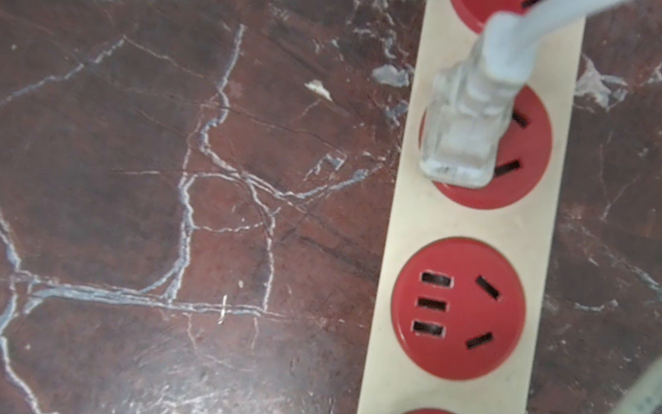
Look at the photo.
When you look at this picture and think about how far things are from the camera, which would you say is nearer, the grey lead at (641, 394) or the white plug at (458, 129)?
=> The white plug is the nearer one.
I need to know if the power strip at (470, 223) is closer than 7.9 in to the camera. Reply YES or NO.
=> YES
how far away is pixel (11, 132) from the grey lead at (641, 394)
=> Around 9.3 in, point to point.
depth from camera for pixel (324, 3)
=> Estimated at 6.0 in.
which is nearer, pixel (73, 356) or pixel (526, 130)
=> That's pixel (526, 130).
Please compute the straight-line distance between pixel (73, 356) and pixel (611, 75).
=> They're about 8.3 in apart.
